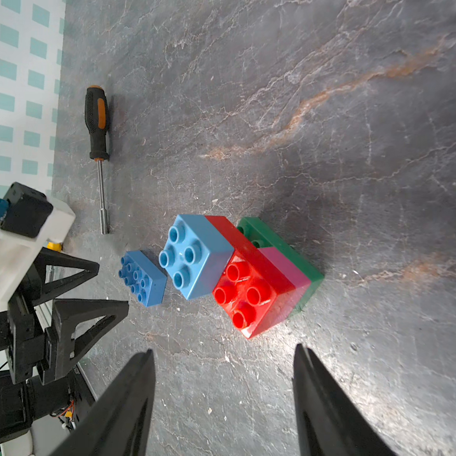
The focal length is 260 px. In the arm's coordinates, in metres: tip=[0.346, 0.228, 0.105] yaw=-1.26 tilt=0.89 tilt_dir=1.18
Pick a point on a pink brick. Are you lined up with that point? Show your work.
Pink brick: at (291, 270)
Where the gripper would land if lowered straight down: (331, 322)
Offset right in the picture ≈ -0.011 m
Offset up in the picture ≈ 0.030 m
Picture right, in the arm's axes = (cos(yaw), sin(yaw)) = (cos(-1.26), sin(-1.26)) = (0.306, -0.952)
Picture up, in the arm's axes = (-sin(yaw), cos(yaw)) = (0.952, 0.306)
Move = offset right × picture right + offset up × picture up = -0.011 × (0.306, -0.952) + 0.030 × (0.952, 0.306) = (0.025, 0.020) m
Target = tip + move = (0.346, 0.228) + (0.025, 0.020) = (0.371, 0.248) m
Distance to move = √(0.025² + 0.020²) = 0.032 m
Lined up (within 0.02 m)? 0.032 ≥ 0.02, so no
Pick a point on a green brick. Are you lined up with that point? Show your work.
Green brick: at (279, 244)
Where the gripper would land if lowered straight down: (331, 322)
Offset right in the picture ≈ -0.029 m
Offset up in the picture ≈ 0.045 m
Picture right, in the arm's axes = (cos(yaw), sin(yaw)) = (cos(-1.26), sin(-1.26)) = (0.306, -0.952)
Picture up, in the arm's axes = (-sin(yaw), cos(yaw)) = (0.952, 0.306)
Move = offset right × picture right + offset up × picture up = -0.029 × (0.306, -0.952) + 0.045 × (0.952, 0.306) = (0.034, 0.041) m
Target = tip + move = (0.346, 0.228) + (0.034, 0.041) = (0.380, 0.269) m
Distance to move = √(0.034² + 0.041²) = 0.053 m
Lined up (within 0.02 m)? 0.053 ≥ 0.02, so no
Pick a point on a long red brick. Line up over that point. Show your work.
Long red brick: at (249, 292)
Where the gripper would land if lowered straight down: (331, 322)
Offset right in the picture ≈ -0.017 m
Offset up in the picture ≈ 0.021 m
Picture right, in the arm's axes = (cos(yaw), sin(yaw)) = (cos(-1.26), sin(-1.26)) = (0.306, -0.952)
Picture up, in the arm's axes = (-sin(yaw), cos(yaw)) = (0.952, 0.306)
Move = offset right × picture right + offset up × picture up = -0.017 × (0.306, -0.952) + 0.021 × (0.952, 0.306) = (0.015, 0.023) m
Target = tip + move = (0.346, 0.228) + (0.015, 0.023) = (0.361, 0.251) m
Distance to move = √(0.015² + 0.023²) = 0.027 m
Lined up before the move (within 0.02 m)? 0.027 ≥ 0.02, so no
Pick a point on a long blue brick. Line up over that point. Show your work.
Long blue brick: at (142, 278)
Where the gripper would land if lowered straight down: (331, 322)
Offset right in the picture ≈ -0.183 m
Offset up in the picture ≈ 0.010 m
Picture right, in the arm's axes = (cos(yaw), sin(yaw)) = (cos(-1.26), sin(-1.26)) = (0.306, -0.952)
Picture up, in the arm's axes = (-sin(yaw), cos(yaw)) = (0.952, 0.306)
Move = offset right × picture right + offset up × picture up = -0.183 × (0.306, -0.952) + 0.010 × (0.952, 0.306) = (-0.046, 0.177) m
Target = tip + move = (0.346, 0.228) + (-0.046, 0.177) = (0.300, 0.405) m
Distance to move = √((-0.046)² + 0.177²) = 0.183 m
Lined up before the move (within 0.02 m)? 0.183 ≥ 0.02, so no
